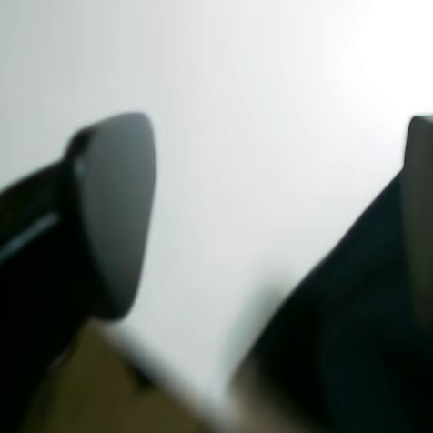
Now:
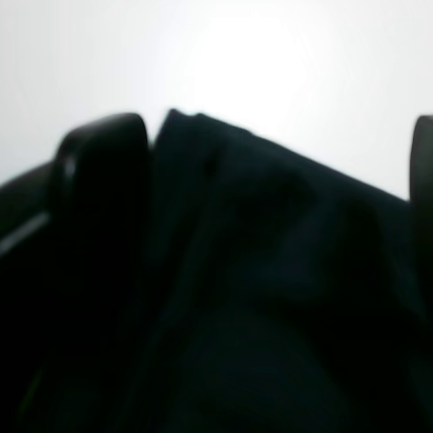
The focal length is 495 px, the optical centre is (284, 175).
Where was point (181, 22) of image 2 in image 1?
out of view
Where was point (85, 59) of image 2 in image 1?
out of view
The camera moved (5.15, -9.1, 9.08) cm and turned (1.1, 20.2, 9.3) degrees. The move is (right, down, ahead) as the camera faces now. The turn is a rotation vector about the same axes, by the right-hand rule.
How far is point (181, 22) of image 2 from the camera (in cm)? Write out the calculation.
Same point in image 1: out of view, so can't triangulate
Depth by eye ≈ 15.7 cm
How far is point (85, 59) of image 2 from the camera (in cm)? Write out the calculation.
Same point in image 1: out of view, so can't triangulate
Depth by eye ≈ 14.7 cm
